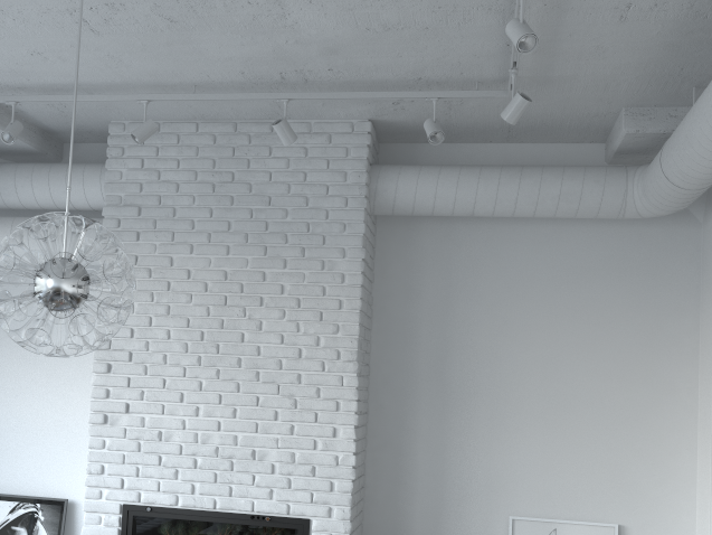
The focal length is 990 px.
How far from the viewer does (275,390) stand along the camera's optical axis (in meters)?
5.85

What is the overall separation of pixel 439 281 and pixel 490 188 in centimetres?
76

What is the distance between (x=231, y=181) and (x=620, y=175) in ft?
7.51

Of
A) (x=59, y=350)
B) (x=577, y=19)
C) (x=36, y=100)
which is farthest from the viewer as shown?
(x=36, y=100)

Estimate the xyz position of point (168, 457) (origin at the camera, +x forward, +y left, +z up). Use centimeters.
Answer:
(589, 113, -115)

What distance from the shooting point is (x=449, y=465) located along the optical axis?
626 cm

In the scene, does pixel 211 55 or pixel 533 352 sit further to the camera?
pixel 533 352

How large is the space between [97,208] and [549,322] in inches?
117

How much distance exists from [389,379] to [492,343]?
0.69 m

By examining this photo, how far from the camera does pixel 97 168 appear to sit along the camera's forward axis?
6.33m

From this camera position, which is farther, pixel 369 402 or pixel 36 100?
pixel 369 402

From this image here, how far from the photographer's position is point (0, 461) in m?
6.63

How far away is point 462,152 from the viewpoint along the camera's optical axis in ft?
21.3

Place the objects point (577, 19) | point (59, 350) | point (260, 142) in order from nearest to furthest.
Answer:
point (59, 350)
point (577, 19)
point (260, 142)

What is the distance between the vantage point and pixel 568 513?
6.14m

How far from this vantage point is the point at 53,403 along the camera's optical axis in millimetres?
6632

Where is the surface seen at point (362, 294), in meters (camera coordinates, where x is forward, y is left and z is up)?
(5.87, -0.04, -0.16)

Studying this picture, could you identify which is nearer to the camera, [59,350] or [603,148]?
[59,350]

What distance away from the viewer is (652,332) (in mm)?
6220

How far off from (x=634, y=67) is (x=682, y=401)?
222cm

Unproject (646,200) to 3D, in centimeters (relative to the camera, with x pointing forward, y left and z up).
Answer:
(577, -163, 37)

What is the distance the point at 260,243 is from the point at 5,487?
2.55m

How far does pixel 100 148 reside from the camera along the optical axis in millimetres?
6820
